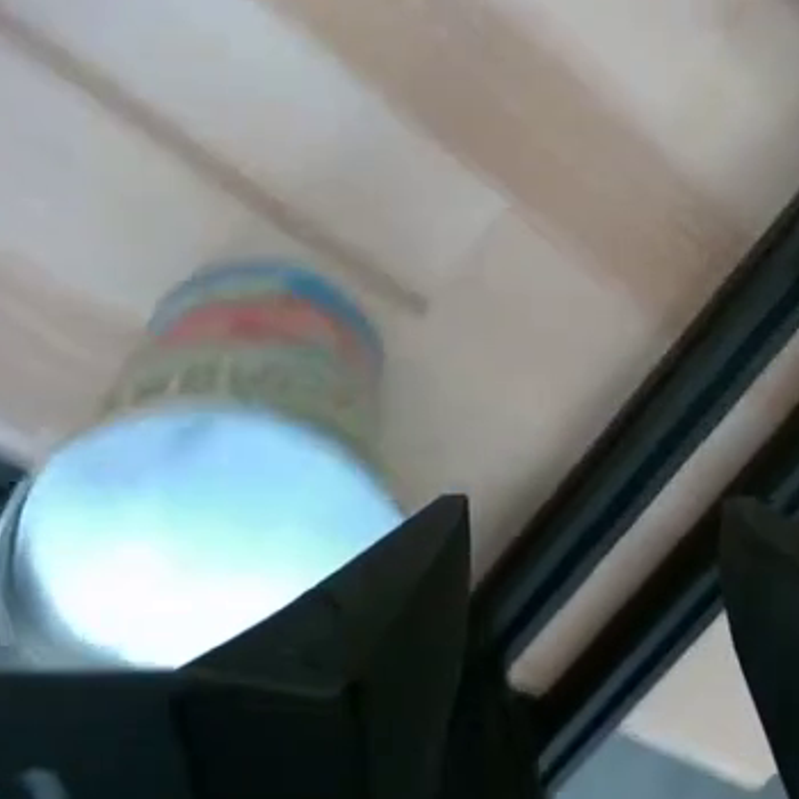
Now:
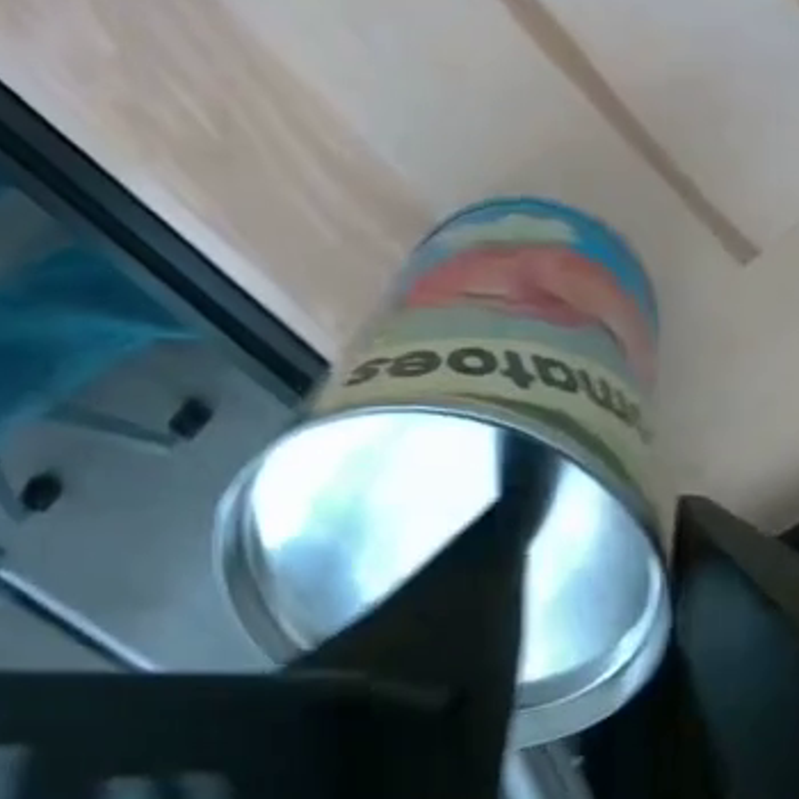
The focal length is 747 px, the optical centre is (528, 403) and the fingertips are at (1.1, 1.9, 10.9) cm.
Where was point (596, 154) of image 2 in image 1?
[267, 245]
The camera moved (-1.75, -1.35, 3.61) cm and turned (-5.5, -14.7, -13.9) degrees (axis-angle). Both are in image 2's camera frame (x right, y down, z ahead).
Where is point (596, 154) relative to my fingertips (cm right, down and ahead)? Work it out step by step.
In image 1: (267, 245)
Lens distortion: small
Without the rotation = (267, 245) rotated by (5.5, 14.7, 13.9) degrees = (515, 143)
Parallax in x = 515 − 596 = -81 px
Pixels from centre = 515 − 528 = -13 px
Depth = (focal length × move right − pixels from centre × move ahead) ÷ parallax = (747 × (-1.75) − (-13) × 3.61) ÷ (-81) = (-1307.25 − (-46.93)) ÷ (-81) = -1260.32 ÷ (-81) = 15.6 cm
Right of the camera = (x − centre x) × depth ÷ focal length = (596 − 528) × 15.6 ÷ 747 = 1.4 cm
Down from the camera = (y − centre y) × depth ÷ focal length = (154 − 403) × 15.6 ÷ 747 = -5.2 cm
From the fingertips = (right, down, depth) − fingertips = (1.4, -5.2, 15.6) − (1.1, 1.9, 10.9) = (0.3, -7.1, 4.7) cm
Between the fingers? no
